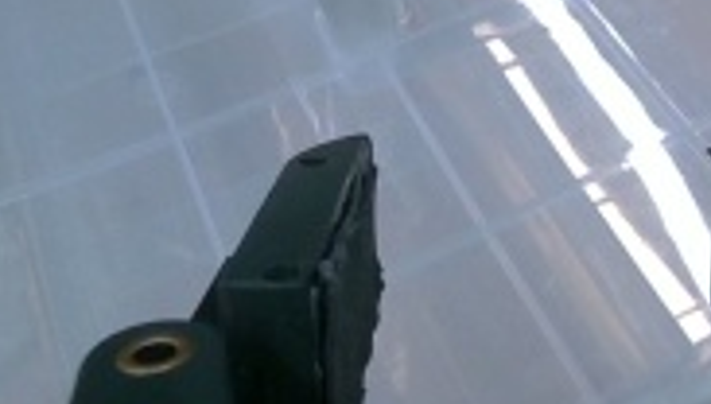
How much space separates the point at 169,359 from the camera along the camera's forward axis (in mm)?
73

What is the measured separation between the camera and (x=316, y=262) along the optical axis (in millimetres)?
76

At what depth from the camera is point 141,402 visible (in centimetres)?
6.6

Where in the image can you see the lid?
(293,40)

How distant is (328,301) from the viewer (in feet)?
0.245

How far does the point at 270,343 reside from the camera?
0.245ft

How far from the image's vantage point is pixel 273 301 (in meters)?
0.074
